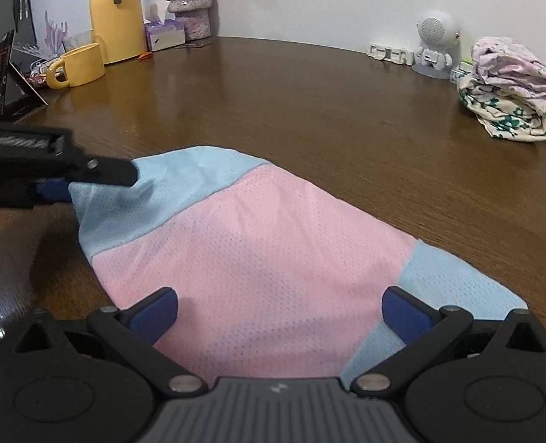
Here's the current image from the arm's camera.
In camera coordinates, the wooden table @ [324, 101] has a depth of 0.41 meters.
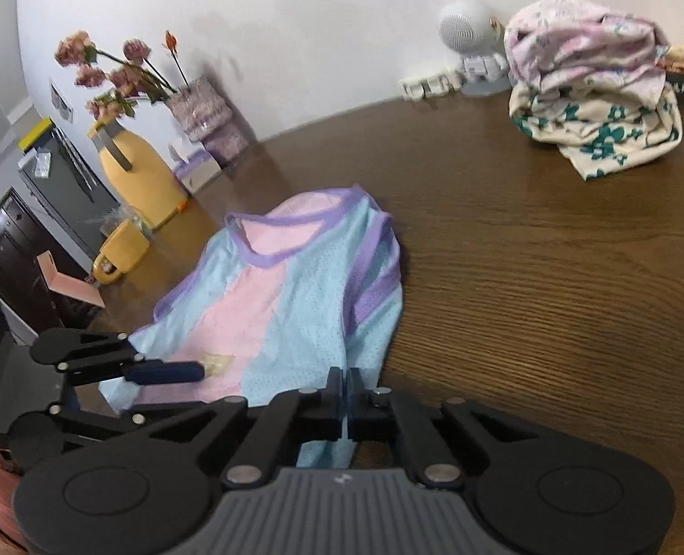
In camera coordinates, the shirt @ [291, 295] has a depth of 0.25 meters.
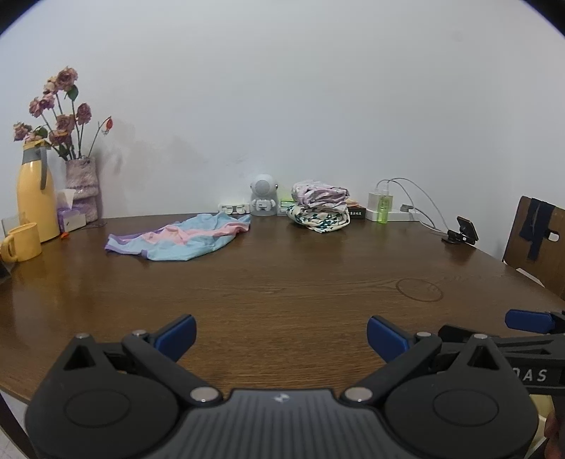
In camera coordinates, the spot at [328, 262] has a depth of 0.47 meters.
